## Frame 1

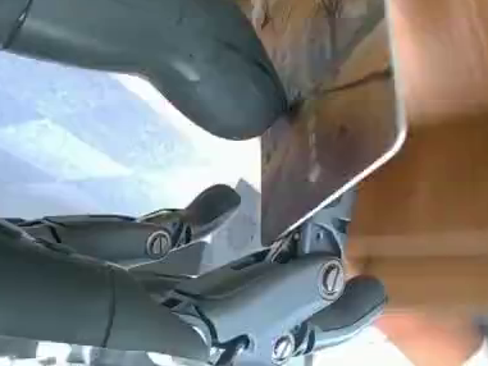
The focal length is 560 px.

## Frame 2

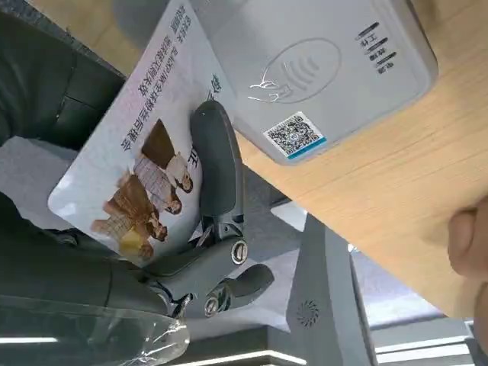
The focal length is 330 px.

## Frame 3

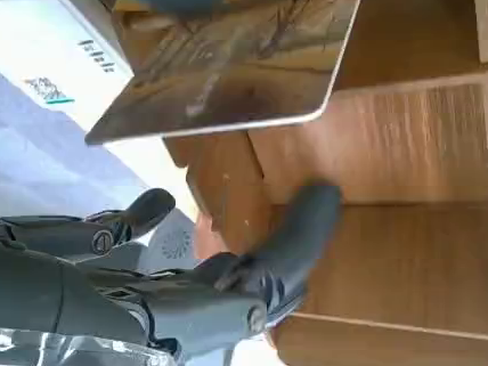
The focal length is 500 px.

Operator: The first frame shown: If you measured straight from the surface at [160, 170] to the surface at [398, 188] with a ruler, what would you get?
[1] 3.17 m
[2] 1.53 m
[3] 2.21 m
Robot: [3]
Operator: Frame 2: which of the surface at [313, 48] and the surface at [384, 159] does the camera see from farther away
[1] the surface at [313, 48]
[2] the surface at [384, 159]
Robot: [2]
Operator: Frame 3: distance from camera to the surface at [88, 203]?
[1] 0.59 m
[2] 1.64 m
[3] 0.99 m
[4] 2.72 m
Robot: [4]
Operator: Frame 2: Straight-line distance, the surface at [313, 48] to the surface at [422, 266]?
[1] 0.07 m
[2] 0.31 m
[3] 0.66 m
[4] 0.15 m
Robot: [2]
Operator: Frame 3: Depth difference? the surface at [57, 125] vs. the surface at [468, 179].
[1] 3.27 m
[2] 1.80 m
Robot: [2]
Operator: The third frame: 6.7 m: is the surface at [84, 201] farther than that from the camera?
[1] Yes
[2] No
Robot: [2]
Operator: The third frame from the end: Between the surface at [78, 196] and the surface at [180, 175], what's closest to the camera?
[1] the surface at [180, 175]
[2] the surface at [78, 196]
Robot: [1]
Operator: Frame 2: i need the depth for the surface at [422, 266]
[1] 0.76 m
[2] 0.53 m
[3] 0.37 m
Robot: [3]
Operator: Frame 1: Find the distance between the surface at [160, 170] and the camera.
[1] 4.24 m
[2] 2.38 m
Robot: [2]
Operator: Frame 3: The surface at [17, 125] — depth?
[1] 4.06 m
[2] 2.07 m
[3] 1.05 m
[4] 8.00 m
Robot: [2]
